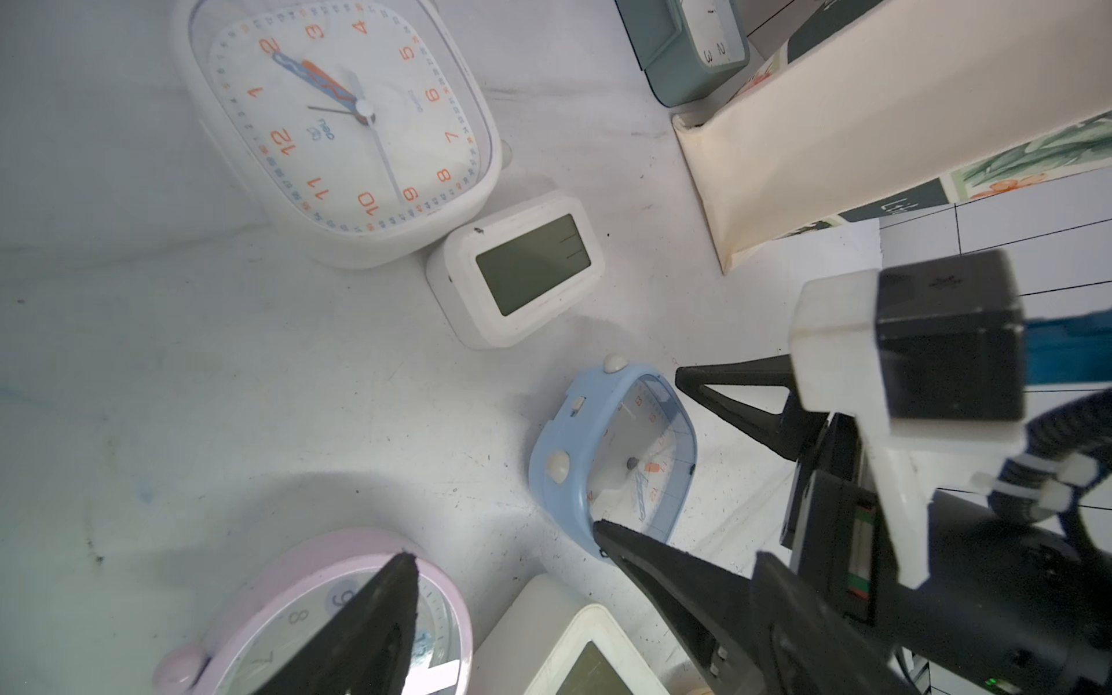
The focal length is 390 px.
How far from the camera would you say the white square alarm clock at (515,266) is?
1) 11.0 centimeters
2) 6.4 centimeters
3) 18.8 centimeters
3
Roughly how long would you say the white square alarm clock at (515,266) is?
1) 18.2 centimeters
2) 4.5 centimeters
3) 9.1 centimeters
3
